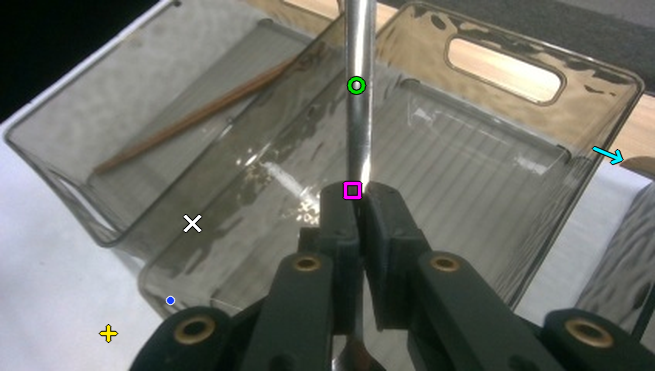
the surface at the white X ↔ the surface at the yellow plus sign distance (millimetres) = 134
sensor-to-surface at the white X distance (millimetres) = 188
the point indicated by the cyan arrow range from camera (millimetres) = 260
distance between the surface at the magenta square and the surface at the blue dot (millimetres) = 152
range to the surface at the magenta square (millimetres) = 88
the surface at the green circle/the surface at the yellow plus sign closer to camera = surface at the green circle
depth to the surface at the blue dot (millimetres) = 189
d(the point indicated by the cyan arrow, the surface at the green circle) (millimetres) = 281
